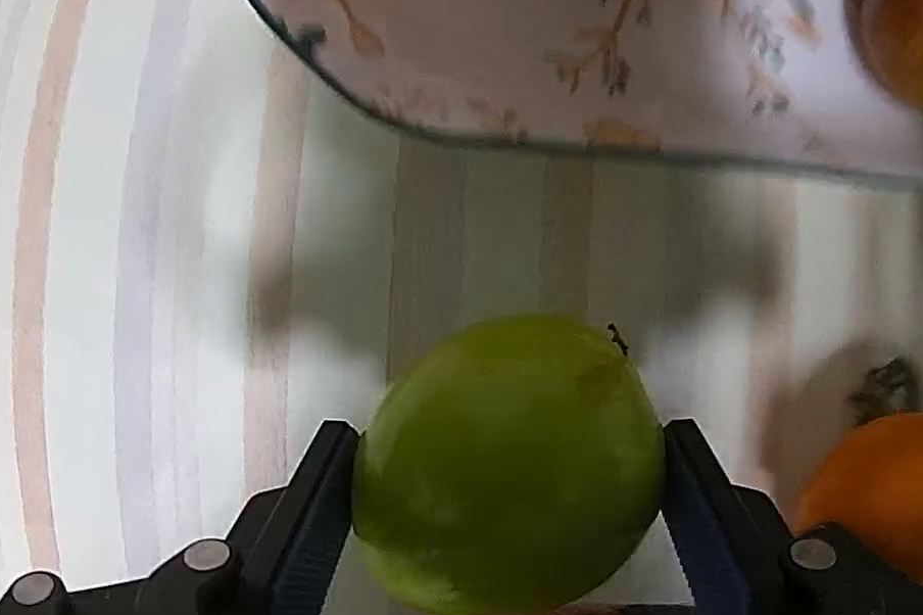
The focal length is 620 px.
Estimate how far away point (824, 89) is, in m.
0.17
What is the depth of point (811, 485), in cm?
14.8
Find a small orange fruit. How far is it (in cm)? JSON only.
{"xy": [906, 484], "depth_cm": 12.1}
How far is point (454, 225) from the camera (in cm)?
16.6
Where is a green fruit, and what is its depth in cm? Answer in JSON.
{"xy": [508, 475], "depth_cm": 9.4}
